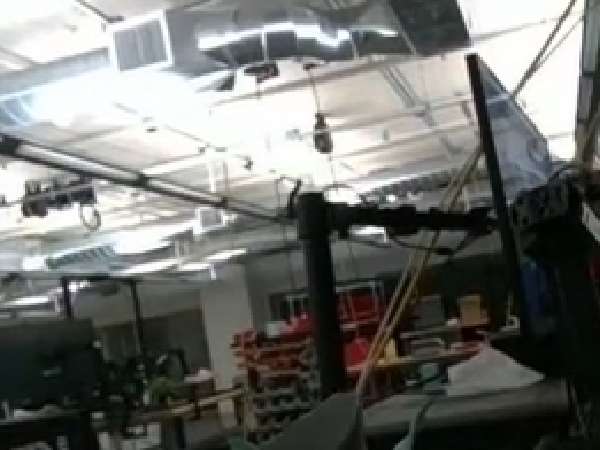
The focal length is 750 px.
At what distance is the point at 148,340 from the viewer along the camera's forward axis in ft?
16.72

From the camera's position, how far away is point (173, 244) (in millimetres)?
5346

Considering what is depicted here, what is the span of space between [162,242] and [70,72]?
1669mm

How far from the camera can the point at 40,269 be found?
5236 mm

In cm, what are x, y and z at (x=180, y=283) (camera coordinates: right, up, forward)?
(-79.5, -41.1, 526.8)

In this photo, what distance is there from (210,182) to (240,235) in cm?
41.2

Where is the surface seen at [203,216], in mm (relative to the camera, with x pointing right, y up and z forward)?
(-648, 45, 5382)

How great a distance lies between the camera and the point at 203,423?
461.9 centimetres

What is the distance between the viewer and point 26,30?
3906mm

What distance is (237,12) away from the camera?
3.62m

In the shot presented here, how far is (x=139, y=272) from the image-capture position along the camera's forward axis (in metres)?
5.29

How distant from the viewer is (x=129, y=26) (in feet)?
12.35

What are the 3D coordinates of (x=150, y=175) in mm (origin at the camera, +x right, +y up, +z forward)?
(-963, 314, 5203)

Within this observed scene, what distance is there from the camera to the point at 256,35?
3.61m
